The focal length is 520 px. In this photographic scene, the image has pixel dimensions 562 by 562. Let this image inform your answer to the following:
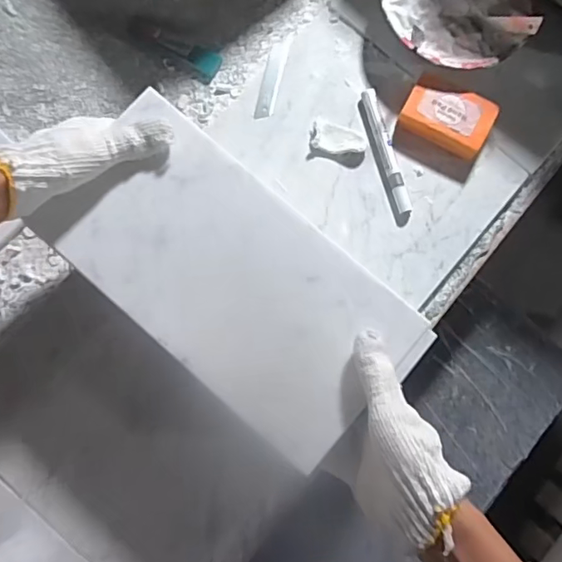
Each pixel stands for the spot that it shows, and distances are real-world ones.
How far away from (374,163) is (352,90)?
8.8 centimetres

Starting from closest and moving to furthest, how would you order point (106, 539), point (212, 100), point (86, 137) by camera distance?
point (86, 137)
point (106, 539)
point (212, 100)

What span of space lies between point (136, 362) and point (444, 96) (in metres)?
0.431

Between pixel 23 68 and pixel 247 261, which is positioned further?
pixel 23 68

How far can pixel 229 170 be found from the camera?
1.390 feet

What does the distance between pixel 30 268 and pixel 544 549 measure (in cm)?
130.0

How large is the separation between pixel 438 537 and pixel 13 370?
442mm

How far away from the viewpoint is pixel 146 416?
53.2cm

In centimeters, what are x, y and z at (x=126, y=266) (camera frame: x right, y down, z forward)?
(-12.1, -1.1, 40.5)

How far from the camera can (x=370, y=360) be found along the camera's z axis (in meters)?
0.367

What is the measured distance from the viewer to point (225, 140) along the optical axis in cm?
57.6

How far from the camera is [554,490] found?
1250mm

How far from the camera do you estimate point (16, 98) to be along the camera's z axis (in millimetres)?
586

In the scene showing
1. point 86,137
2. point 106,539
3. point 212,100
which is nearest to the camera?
point 86,137

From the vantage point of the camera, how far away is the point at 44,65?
59.7 cm

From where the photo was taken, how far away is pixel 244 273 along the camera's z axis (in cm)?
40.4

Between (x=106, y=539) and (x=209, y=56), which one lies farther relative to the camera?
(x=209, y=56)

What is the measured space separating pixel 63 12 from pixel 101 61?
0.261 ft

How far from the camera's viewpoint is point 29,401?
1.746 feet

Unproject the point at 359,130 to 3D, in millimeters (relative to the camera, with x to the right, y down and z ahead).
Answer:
(87, -167, 571)

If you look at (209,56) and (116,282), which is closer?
(116,282)

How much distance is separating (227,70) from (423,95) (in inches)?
8.83

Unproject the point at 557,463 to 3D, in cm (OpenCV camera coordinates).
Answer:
(67.6, 44.6, 126.1)
